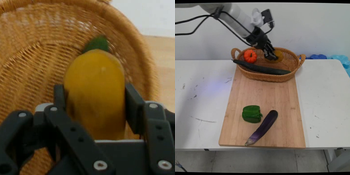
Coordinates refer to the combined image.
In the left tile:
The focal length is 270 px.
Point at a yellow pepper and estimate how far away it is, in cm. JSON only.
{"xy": [95, 94], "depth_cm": 17.2}
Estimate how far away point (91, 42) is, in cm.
35.2
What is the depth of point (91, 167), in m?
0.09
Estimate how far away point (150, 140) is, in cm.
10.8
